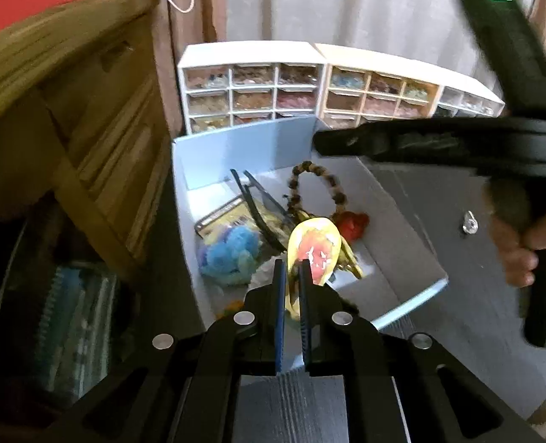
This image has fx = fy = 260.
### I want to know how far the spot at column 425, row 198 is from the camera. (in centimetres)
Looks like 29.5 cm.

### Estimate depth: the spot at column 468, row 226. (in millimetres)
Close to 253 mm.

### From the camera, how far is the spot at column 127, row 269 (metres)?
0.410 m from the camera.

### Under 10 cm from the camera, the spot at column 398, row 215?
no

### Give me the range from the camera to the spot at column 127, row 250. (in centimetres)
Approximately 41.2 cm.

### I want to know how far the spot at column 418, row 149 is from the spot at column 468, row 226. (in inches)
I'd say 10.0 in.

